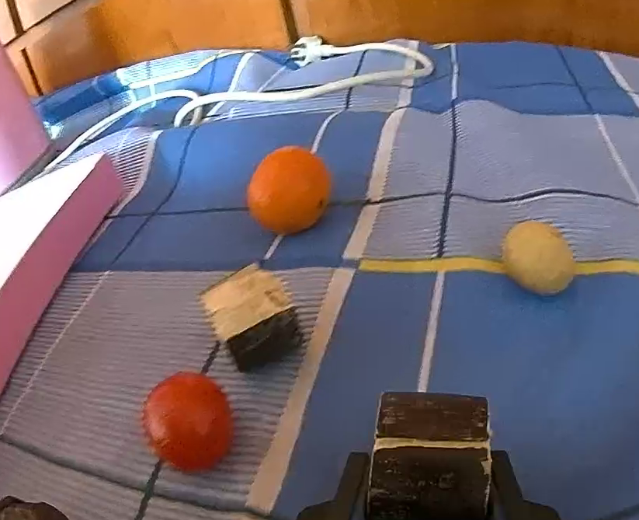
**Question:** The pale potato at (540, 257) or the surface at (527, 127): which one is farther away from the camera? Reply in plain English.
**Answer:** The surface at (527, 127), by depth.

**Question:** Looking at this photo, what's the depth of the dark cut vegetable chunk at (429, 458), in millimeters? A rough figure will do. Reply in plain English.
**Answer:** Its depth is about 92 millimetres.

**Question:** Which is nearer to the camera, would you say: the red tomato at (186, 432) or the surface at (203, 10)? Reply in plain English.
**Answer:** The red tomato at (186, 432) is closer.

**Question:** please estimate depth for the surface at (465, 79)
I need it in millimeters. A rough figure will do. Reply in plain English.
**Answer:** The camera is 318 millimetres from the surface at (465, 79).

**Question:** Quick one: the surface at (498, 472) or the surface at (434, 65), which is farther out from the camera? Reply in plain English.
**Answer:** Looks like the surface at (434, 65).

